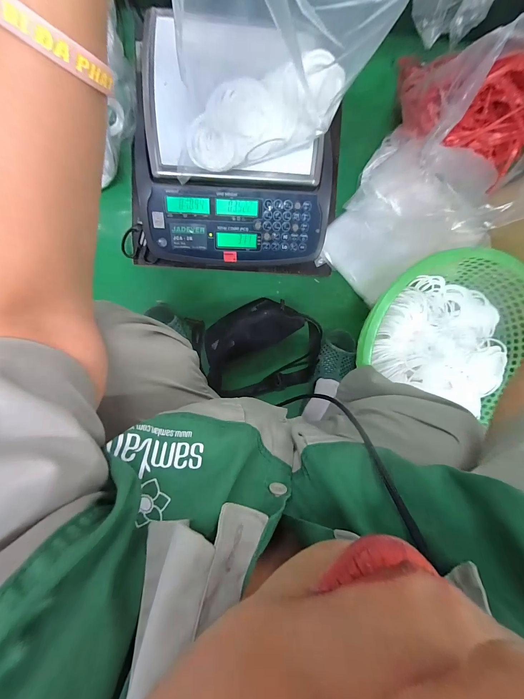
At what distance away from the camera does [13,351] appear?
0.504ft

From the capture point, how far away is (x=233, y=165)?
0.449 meters

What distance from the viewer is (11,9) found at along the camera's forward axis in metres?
0.120

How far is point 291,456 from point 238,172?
45.4 cm

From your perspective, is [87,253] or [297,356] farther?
[297,356]

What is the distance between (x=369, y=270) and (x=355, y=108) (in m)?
0.414

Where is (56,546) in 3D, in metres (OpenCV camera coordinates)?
(-0.081, 0.078, 0.110)

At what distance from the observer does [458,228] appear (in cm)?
54.5

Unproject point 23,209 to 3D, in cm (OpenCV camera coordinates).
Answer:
(-13.1, -7.7, 15.3)

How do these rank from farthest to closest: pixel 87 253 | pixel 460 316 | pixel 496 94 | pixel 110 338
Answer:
pixel 460 316 → pixel 496 94 → pixel 110 338 → pixel 87 253

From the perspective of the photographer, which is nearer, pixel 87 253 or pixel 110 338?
pixel 87 253

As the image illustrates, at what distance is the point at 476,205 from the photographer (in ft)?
1.699

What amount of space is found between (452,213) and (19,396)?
0.703 metres

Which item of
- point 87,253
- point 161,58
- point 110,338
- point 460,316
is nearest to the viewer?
point 87,253

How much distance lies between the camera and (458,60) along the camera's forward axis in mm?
407

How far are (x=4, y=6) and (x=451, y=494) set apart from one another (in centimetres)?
35.0

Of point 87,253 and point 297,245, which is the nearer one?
point 87,253

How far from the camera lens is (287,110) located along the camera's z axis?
0.411 m

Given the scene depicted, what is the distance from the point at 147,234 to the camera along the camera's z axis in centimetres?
50.8

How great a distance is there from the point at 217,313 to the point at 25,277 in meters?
0.471

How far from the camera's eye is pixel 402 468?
22.3cm

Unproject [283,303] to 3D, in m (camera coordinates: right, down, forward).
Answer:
(0.043, -0.093, 0.566)

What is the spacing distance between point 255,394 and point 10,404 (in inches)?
20.36
